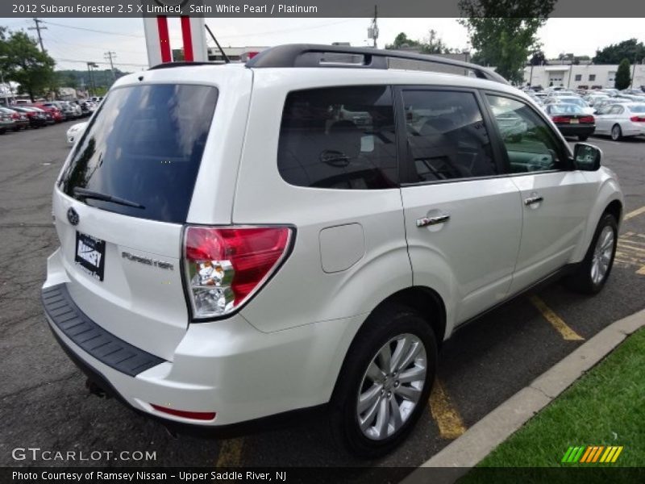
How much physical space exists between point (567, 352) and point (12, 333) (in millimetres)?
4183

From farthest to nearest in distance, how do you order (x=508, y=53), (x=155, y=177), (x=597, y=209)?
(x=508, y=53)
(x=597, y=209)
(x=155, y=177)

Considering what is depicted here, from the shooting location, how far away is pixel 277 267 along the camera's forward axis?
6.14 feet

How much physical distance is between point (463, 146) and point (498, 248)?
0.65 meters

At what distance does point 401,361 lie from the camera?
97.7 inches

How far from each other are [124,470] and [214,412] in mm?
971

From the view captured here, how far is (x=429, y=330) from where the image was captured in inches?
101

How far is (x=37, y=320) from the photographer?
4043mm

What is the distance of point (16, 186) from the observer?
10500mm

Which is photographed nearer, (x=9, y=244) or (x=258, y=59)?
(x=258, y=59)

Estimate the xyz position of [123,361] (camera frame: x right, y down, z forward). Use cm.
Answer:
(-83, 50, 205)

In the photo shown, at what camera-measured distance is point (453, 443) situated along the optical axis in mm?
2576

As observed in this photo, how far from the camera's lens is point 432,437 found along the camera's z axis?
270cm

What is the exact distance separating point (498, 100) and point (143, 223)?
2417 millimetres

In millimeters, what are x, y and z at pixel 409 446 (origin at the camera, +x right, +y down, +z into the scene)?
(463, 1092, 2637)

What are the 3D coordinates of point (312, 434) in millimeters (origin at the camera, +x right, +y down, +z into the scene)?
(-55, 1056, 2709)

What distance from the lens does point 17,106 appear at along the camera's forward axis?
31.6m

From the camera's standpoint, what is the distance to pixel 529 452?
7.94 feet

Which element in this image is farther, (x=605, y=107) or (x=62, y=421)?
(x=605, y=107)

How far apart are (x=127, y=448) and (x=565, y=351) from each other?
2.96m

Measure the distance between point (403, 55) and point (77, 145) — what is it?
1841 mm

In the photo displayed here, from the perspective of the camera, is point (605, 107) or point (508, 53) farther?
point (508, 53)

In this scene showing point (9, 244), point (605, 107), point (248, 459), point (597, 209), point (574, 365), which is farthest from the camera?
point (605, 107)
